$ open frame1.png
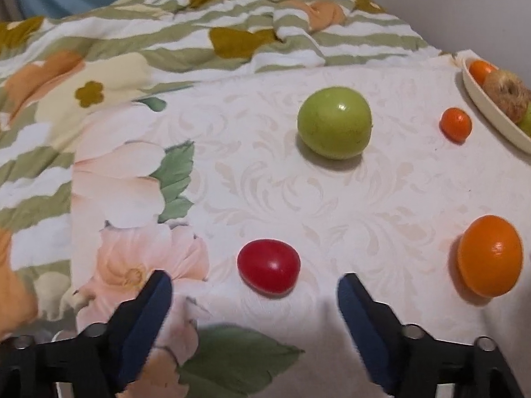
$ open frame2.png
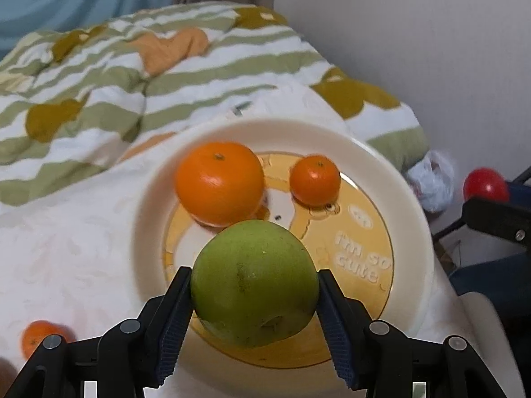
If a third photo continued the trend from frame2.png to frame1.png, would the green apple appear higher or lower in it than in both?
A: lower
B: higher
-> B
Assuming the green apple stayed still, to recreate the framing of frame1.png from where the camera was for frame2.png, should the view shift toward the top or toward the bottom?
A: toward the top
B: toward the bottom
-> B
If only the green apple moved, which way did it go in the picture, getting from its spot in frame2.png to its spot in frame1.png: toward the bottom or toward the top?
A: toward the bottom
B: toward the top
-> B
